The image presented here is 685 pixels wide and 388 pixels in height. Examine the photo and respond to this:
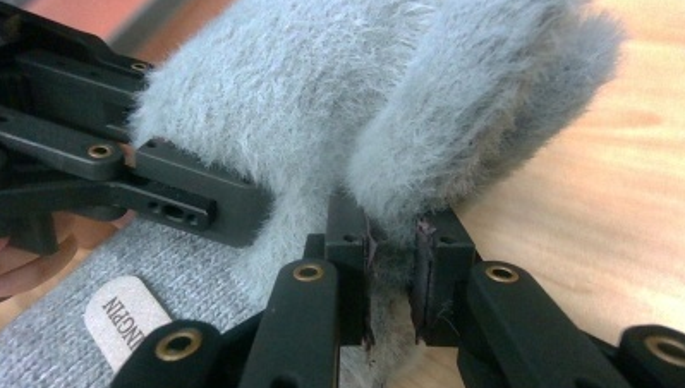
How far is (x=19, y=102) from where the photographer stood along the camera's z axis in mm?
120

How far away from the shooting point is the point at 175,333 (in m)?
0.055

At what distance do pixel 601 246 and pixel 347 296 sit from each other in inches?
5.37

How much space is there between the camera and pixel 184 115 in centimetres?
11.3

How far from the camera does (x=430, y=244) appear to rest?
78 mm

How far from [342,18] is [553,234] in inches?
5.26

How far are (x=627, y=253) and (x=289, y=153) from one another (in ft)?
0.475

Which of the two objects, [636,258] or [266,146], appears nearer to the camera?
[266,146]

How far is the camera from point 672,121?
17.4 centimetres

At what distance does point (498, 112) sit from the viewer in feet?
0.255

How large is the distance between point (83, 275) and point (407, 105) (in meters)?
0.165

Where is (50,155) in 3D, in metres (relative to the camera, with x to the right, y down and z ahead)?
(-0.076, -0.010, 0.097)

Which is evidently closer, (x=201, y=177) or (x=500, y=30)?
(x=500, y=30)

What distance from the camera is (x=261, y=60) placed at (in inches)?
4.39

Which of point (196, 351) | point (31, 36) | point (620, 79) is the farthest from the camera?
point (620, 79)

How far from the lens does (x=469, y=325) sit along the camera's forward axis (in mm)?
73

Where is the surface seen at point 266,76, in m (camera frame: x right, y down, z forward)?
(-0.022, -0.035, 0.111)

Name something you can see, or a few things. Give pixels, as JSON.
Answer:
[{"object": "label", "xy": [124, 323]}]
